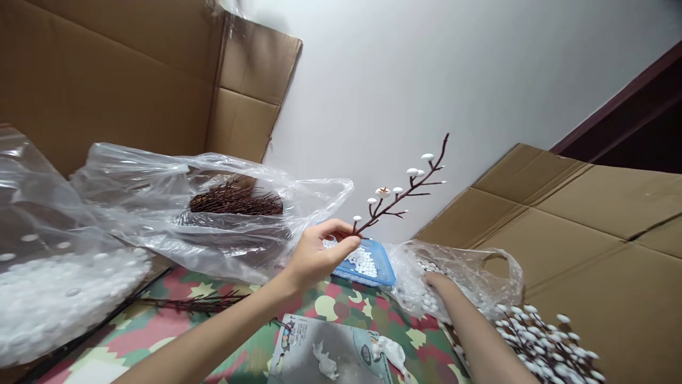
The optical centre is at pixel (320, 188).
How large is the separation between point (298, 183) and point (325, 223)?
0.743 feet

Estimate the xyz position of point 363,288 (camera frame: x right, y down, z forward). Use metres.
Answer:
(0.115, 0.353, 0.442)

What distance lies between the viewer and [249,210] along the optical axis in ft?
1.453

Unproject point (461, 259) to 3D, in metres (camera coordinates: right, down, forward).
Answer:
(0.436, 0.291, 0.514)

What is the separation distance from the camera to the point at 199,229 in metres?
0.256

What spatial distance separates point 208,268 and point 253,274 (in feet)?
0.240

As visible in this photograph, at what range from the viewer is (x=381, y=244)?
1.879ft

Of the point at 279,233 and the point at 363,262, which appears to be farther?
the point at 363,262

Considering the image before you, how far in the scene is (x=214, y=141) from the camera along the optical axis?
487 millimetres

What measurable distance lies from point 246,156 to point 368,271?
58.2cm

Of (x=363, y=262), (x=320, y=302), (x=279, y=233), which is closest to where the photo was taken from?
(x=279, y=233)

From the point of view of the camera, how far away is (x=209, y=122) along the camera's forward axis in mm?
459

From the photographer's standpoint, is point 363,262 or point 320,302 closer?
point 320,302

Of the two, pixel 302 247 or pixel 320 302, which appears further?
pixel 320 302

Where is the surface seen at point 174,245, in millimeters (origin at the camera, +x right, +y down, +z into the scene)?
(-216, 111, 246)

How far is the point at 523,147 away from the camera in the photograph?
43.4 cm

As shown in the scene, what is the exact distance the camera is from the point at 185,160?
0.908 ft

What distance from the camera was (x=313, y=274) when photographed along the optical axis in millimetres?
172

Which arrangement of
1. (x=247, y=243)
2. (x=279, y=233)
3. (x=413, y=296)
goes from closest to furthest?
1. (x=247, y=243)
2. (x=279, y=233)
3. (x=413, y=296)

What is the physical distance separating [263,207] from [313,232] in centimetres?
30.6

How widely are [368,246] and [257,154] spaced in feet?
1.818

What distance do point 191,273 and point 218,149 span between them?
41.8cm

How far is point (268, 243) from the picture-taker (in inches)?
11.33
